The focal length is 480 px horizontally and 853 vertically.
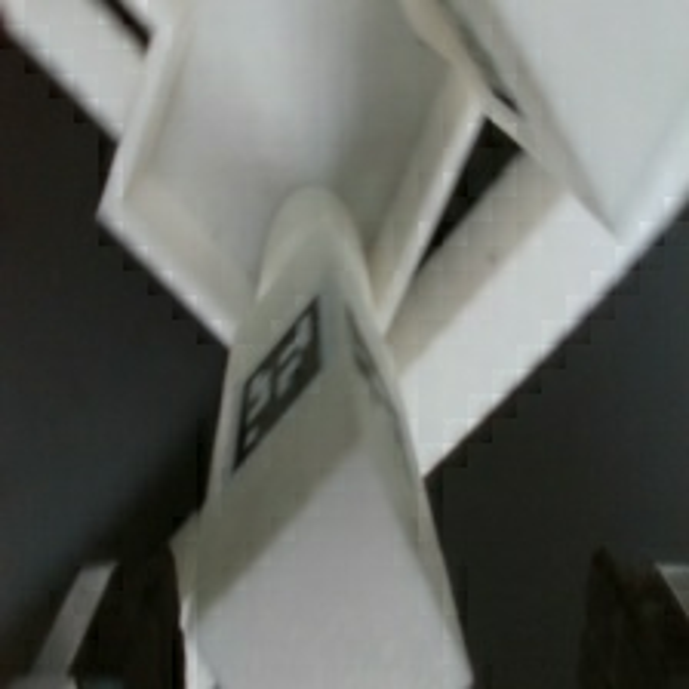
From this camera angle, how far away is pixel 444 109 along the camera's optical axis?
0.450 ft

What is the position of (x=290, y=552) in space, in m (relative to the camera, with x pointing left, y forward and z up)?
(0.008, 0.068, -0.017)

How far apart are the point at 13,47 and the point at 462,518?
173 millimetres

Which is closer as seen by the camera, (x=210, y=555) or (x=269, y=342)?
(x=210, y=555)

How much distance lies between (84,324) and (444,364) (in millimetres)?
116

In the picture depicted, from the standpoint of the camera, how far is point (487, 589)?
0.20 meters

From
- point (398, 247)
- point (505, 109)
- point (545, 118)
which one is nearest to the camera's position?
point (545, 118)

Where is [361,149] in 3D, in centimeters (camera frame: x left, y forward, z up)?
(-0.4, 15.1, 3.3)

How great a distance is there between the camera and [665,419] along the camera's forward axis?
18.8 centimetres

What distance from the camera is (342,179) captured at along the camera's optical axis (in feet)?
0.50

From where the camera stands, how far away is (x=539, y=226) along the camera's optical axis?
137mm

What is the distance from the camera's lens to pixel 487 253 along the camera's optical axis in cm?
14.6

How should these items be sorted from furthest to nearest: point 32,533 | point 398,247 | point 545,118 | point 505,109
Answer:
1. point 32,533
2. point 398,247
3. point 505,109
4. point 545,118

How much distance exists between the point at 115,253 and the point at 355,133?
79 millimetres

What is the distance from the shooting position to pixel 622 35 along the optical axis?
0.06m

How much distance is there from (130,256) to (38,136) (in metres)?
0.03

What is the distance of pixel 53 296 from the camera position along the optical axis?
6.17 inches

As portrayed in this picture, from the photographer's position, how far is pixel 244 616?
70mm

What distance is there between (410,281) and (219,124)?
68 mm

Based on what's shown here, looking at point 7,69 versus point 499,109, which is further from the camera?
point 7,69

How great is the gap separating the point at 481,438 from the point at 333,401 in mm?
120

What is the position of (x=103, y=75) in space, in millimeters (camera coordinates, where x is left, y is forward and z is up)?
(64, 126, 38)
